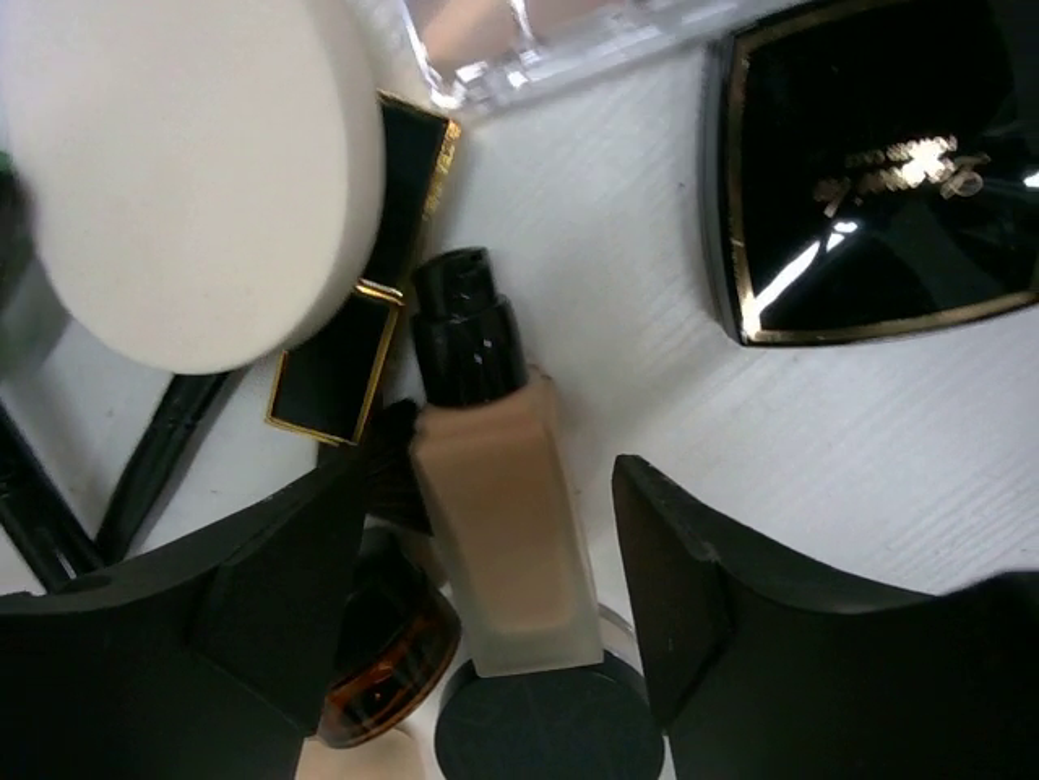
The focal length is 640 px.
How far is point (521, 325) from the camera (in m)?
0.154
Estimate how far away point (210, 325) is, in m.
0.127
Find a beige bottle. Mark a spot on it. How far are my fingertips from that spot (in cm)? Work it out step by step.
Where the fingertips would meet: pixel (498, 468), depth ≈ 14.9 cm
Beige bottle: pixel (484, 450), depth ≈ 13.4 cm
Forward = object depth - fingertip depth = 13.4 - 14.9 = -1.5 cm
Right of the fingertips ≈ -0.2 cm
Down from the fingertips ≈ -0.5 cm
Total distance = sqrt(forward^2 + right^2 + down^2) = sqrt((-1.5)^2 + (-0.2)^2 + (-0.5)^2) = 1.6 cm
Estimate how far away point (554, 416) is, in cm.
14.1
